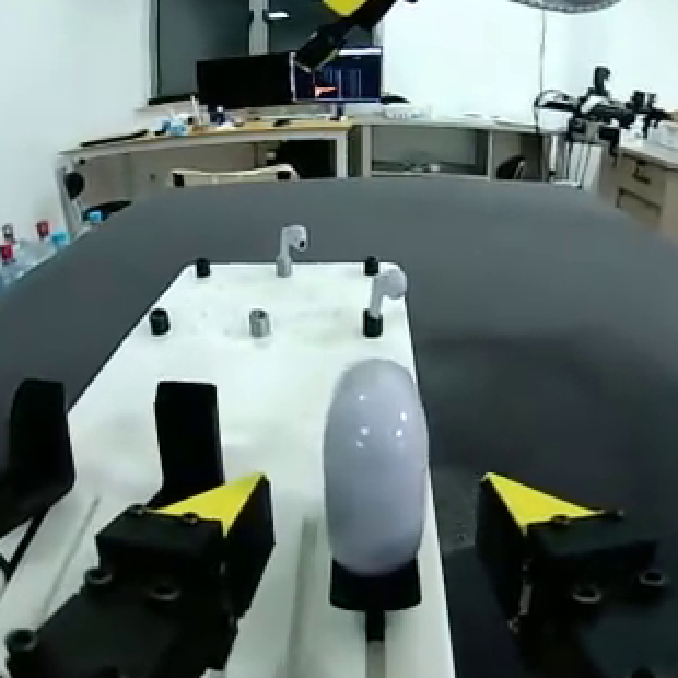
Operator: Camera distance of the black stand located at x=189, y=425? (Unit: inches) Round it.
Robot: I'd say 5 in.
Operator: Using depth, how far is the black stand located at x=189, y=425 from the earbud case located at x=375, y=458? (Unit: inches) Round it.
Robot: It's about 3 in.
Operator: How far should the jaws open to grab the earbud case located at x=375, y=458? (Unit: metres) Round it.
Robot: Approximately 0.02 m.
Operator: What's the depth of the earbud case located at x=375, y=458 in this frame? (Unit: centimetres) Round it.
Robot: Depth: 9 cm.
